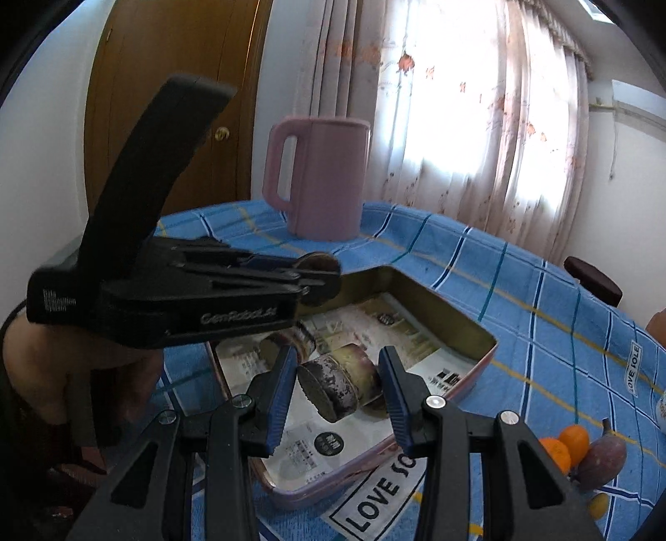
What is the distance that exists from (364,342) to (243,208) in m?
0.384

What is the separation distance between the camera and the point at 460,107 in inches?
36.21

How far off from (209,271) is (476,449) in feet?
0.407

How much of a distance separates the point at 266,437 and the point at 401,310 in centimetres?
22.6

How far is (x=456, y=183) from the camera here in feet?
3.752

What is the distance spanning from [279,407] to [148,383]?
0.081 metres

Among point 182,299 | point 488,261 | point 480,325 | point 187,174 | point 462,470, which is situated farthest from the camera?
point 187,174

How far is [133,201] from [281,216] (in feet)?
1.489

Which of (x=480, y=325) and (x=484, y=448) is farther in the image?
(x=480, y=325)

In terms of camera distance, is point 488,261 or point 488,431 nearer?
point 488,431

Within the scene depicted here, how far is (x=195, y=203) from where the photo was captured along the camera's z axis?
0.926 meters

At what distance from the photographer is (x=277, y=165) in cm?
36.7

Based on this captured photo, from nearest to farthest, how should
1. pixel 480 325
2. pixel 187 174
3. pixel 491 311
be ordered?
pixel 480 325, pixel 491 311, pixel 187 174

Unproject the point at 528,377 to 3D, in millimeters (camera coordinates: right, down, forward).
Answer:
(197, 93, 194)

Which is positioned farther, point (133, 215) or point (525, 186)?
point (525, 186)

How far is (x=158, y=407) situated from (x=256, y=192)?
1.013 metres

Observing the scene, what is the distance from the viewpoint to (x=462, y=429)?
6.1cm

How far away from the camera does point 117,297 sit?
2.19 inches

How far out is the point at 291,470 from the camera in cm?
12.3

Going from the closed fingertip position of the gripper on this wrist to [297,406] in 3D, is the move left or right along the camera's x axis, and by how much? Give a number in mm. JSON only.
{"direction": "left", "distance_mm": 28}

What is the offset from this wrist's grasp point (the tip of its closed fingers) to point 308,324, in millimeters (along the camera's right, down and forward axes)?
(-28, 0, 114)

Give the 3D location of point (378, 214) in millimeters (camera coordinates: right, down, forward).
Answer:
(86, -148, 504)

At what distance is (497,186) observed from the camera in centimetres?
115.6

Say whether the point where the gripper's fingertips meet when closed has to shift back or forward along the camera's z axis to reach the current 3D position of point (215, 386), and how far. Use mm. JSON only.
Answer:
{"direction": "forward", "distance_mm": 39}

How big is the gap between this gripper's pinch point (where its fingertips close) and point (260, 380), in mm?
48

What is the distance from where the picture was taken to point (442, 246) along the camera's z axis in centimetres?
40.7

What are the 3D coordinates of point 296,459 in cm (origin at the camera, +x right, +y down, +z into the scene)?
(-2.4, 10.6, 13.0)
